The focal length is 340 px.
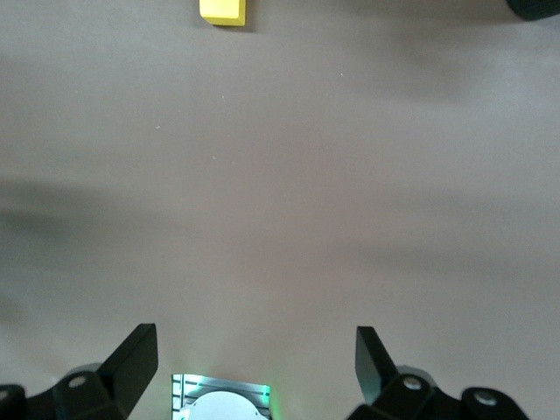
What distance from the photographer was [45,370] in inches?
27.15

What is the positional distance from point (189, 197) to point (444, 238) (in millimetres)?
420

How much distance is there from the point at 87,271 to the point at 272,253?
33.9 cm

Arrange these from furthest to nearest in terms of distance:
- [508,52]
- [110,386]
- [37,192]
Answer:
1. [37,192]
2. [508,52]
3. [110,386]

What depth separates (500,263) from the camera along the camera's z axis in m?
0.558

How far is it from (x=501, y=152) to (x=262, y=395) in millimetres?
611

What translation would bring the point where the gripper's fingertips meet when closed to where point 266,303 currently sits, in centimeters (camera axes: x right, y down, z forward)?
(-1.7, 10.5, 44.3)

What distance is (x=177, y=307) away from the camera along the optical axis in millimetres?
621

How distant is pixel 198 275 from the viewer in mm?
597

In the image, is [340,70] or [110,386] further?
[340,70]

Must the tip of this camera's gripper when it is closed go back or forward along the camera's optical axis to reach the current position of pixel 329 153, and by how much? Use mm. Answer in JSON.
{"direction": "forward", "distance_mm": 354}

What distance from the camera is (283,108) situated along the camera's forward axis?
1.641ft

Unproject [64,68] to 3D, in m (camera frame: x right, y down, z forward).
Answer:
(-0.325, -0.213, 0.500)

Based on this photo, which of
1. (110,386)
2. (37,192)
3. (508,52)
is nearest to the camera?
(110,386)

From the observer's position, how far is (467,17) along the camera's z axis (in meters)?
0.450

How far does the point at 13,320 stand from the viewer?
65.3cm

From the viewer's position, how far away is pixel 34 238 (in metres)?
0.593

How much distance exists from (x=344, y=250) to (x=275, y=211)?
133 mm

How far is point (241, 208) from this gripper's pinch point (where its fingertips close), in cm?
39.9

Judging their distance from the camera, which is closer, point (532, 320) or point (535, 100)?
point (535, 100)

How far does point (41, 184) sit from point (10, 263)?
178mm

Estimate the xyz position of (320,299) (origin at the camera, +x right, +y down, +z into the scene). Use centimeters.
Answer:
(6.8, 15.6, 59.8)

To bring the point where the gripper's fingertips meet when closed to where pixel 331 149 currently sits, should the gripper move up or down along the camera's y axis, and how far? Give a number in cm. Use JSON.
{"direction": "up", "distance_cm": 15.4}

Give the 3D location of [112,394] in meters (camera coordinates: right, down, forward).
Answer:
(-0.057, 0.062, 0.113)

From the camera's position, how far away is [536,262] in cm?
55.3

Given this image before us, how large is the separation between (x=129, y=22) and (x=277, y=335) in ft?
1.844

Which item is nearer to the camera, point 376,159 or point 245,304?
point 376,159
